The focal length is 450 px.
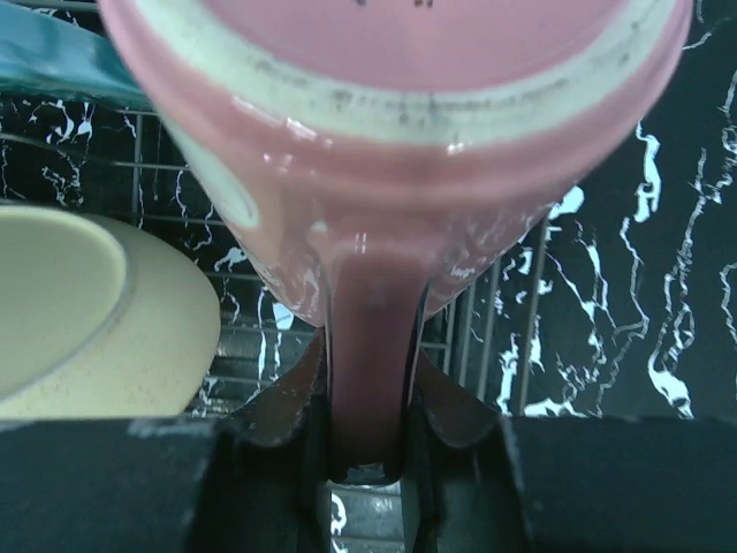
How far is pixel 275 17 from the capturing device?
68 mm

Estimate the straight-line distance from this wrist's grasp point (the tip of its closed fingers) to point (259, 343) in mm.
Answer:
155

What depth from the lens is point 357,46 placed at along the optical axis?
0.069 metres

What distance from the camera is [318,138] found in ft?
0.223

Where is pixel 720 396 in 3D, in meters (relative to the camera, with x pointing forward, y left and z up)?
(0.278, -0.216, -0.072)

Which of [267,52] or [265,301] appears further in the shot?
[265,301]

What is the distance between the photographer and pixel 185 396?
17.8 cm

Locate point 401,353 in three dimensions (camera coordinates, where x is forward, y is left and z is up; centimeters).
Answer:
(8.7, -0.5, -1.4)

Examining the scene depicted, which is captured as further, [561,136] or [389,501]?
[389,501]

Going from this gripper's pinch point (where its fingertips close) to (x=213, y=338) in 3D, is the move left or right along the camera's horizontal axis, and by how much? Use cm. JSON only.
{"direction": "left", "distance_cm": 7.1}

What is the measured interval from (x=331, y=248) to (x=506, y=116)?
1.37 inches

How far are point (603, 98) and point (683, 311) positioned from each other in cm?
26.0

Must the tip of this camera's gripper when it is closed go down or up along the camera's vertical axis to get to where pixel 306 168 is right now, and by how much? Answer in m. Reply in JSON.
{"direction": "up", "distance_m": 0.037}

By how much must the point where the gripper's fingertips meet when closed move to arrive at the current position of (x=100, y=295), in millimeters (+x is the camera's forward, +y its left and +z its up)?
(34, 110, 14)

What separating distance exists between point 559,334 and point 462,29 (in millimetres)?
243

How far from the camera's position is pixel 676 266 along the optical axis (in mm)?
275

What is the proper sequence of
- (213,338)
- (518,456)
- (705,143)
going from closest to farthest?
(518,456), (213,338), (705,143)

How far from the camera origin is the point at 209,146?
71 millimetres

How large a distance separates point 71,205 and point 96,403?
0.184m

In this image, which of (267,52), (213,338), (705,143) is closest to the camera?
(267,52)

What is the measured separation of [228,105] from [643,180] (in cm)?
28.0

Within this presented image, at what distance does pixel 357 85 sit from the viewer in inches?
2.66

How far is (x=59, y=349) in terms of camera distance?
0.523 feet

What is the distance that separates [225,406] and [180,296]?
11.1 cm

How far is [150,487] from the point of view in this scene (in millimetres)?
32

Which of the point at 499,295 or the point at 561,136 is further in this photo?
the point at 499,295

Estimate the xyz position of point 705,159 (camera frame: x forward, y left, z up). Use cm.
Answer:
(27.1, -20.2, 7.4)
